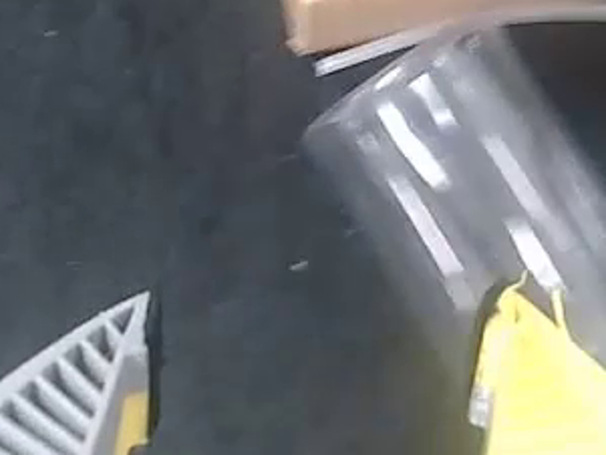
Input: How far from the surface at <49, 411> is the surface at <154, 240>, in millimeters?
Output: 97 millimeters
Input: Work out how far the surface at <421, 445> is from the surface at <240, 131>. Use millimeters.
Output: 78 millimeters
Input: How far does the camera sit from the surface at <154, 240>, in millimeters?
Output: 200 millimeters
